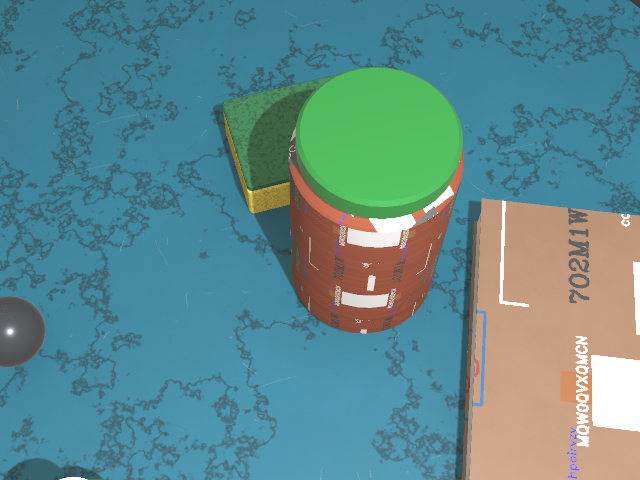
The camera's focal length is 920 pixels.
- Identify whichever of the jar at pixel (371,196) and pixel (118,32) lies farther from the camera. Tell me briefly.
- Pixel (118,32) sits farther back.
- What's the as-the-crow-flies distance from the jar at pixel (371,196) to pixel (118,32) in centimeters? Tell me briefly.
- They're about 31.0 cm apart.
- Determine whether pixel (283,288) is located at a distance greater than 31 cm from the camera. Reply YES or NO.
- YES
- Depth of pixel (318,472) from the viewer in centimeters? Tell me briefly.
- 50.0 cm, roughly.
- Given pixel (284,256) and pixel (435,248), return the one closer to the camera. Tell me briefly.
- The nearer one is pixel (435,248).
- depth from camera for pixel (355,98)
(Unit: centimeters) Tell me briefly.
- Somewhere near 43.2 cm.
- How far is pixel (624,450) from me, looking through this camera in centimeters? Tell me briefly.
- 48.0 cm.
